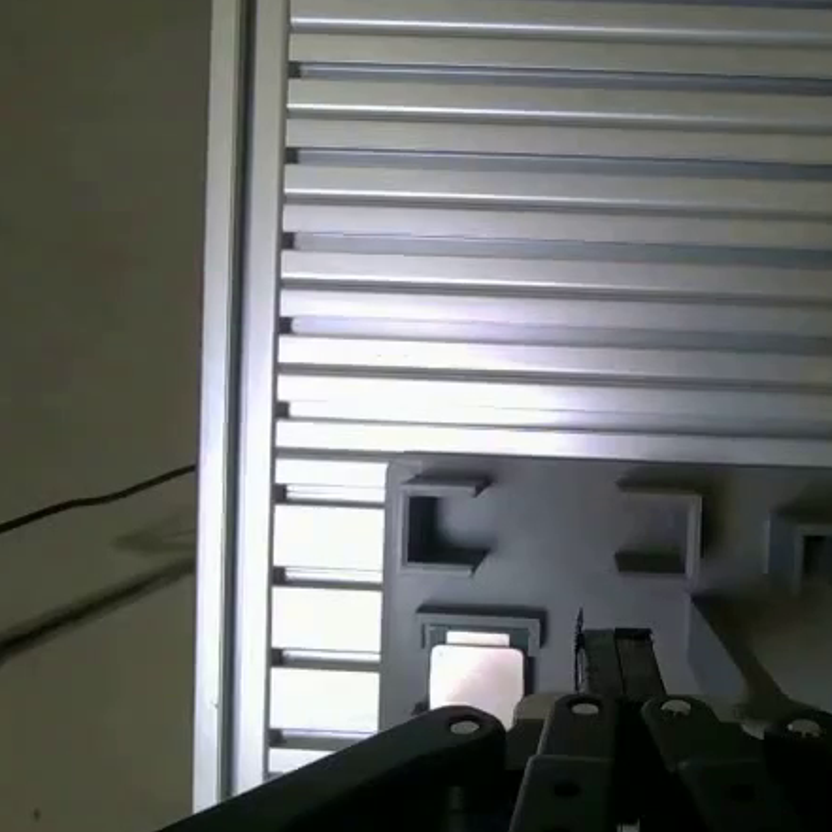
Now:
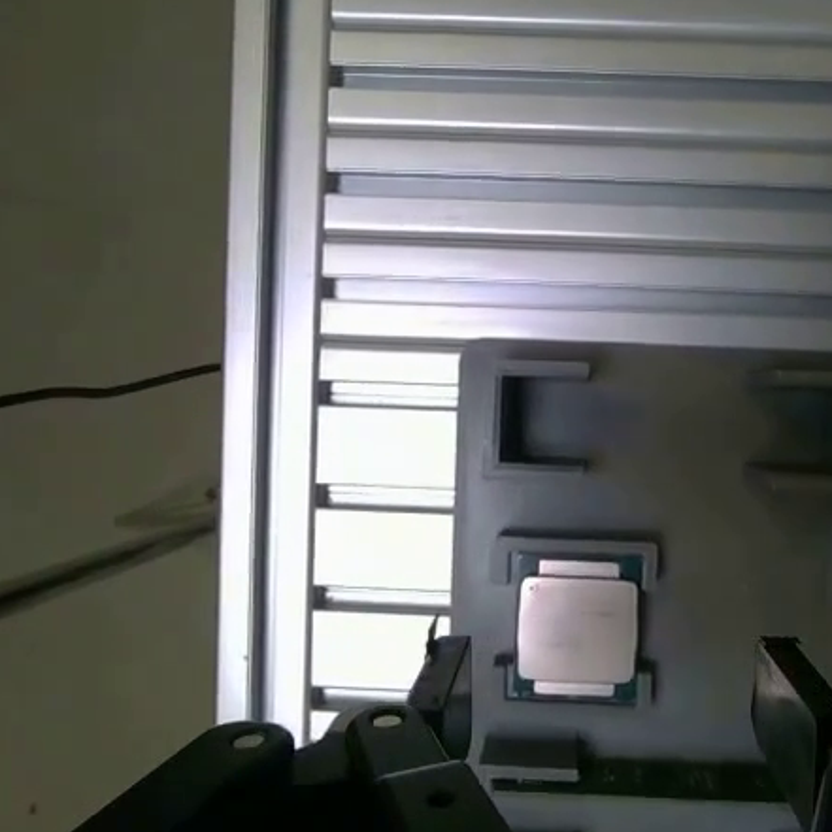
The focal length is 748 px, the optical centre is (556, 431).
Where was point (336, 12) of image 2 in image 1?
[288, 188]
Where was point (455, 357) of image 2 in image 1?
[383, 466]
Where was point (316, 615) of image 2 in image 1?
[273, 672]
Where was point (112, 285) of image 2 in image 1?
[112, 322]
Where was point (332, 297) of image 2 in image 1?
[286, 416]
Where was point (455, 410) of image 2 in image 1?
[383, 509]
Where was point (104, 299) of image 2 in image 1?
[104, 334]
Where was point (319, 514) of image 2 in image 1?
[276, 591]
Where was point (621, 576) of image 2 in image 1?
[510, 645]
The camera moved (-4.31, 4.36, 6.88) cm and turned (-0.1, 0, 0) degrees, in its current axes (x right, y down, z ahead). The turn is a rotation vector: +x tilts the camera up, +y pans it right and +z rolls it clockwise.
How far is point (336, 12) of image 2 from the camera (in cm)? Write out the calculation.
In image 1: (288, 188)
Lens distortion: small
Corrected for the turn = (288, 188) rotated by (0.1, 0, 0) degrees = (288, 187)
Disparity in y = 187 - 12 = 175 px
Pixels from centre = 187 - 431 = -244 px
Depth = (focal length * move down - pixels from centre * move ahead) / disparity = (748 * 4.36 - (-244) * 6.88) / 175 = (3261.28 - (-1678.72)) / 175 = 4940 / 175 = 28.2 cm
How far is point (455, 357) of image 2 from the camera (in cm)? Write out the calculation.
In image 1: (383, 466)
Lens distortion: small
Corrected for the turn = (383, 466) rotated by (0.1, 0, 0) degrees = (383, 465)
Disparity in y = 465 - 357 = 108 px
Pixels from centre = 465 - 431 = 34 px
Depth = (focal length * move down - pixels from centre * move ahead) / disparity = (748 * 4.36 - 34 * 6.88) / 108 = (3261.28 - 233.92) / 108 = 3027.36 / 108 = 28.0 cm
